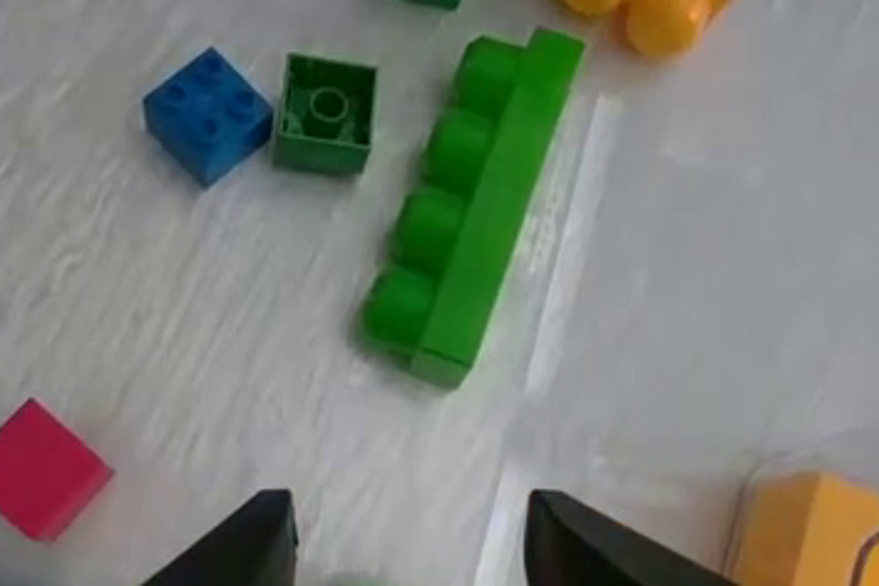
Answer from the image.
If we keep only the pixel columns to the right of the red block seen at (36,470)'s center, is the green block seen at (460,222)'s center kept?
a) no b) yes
b

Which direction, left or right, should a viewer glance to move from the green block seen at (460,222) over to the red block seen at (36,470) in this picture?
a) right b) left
b

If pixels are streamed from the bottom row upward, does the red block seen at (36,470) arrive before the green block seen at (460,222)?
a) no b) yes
b

